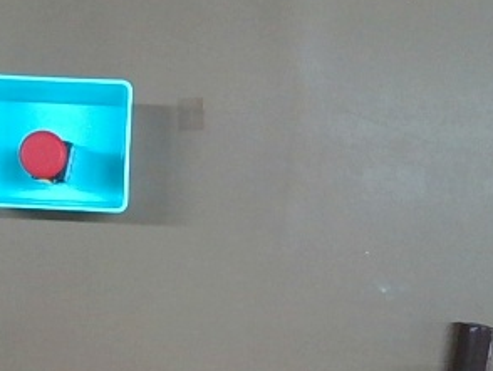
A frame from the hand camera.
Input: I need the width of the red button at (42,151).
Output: roughly 40 mm
